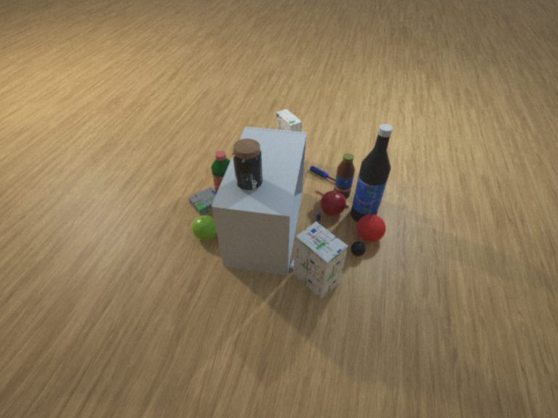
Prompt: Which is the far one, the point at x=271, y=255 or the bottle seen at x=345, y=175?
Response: The bottle seen at x=345, y=175

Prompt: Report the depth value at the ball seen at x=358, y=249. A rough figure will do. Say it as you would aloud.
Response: Eight hundred ninety-four millimetres

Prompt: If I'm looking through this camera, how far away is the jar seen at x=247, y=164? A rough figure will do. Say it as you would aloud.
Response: Seven hundred fourteen millimetres

